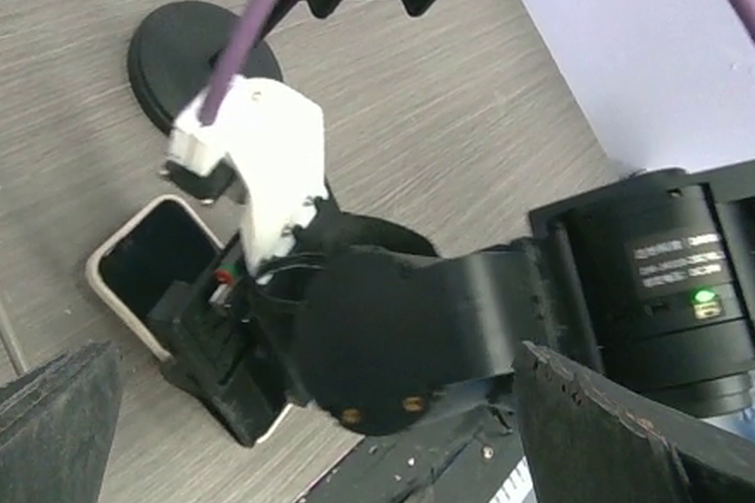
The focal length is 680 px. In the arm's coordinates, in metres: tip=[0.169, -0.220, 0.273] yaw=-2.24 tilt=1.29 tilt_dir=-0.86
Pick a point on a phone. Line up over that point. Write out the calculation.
Phone: at (166, 247)
Spot straight below the gripper: (44, 451)
Error right in the picture: about 0.049 m
Error up in the picture: about 0.120 m
Picture right, in the arm's axes = (cos(yaw), sin(yaw)) = (cos(-2.24), sin(-2.24)) = (-0.620, -0.784)
Picture up, in the arm's axes = (-sin(yaw), cos(yaw)) = (0.784, -0.620)
Move = error right * picture right + error up * picture up = 0.049 * (-0.620, -0.784) + 0.120 * (0.784, -0.620) = (0.064, -0.113) m
New position = tip + move = (0.169, -0.220) + (0.064, -0.113) = (0.233, -0.333) m
Length of the move = sqrt(0.064^2 + (-0.113)^2) = 0.130 m
Lined up to begin with (within 0.02 m)? 0.130 >= 0.02, so no
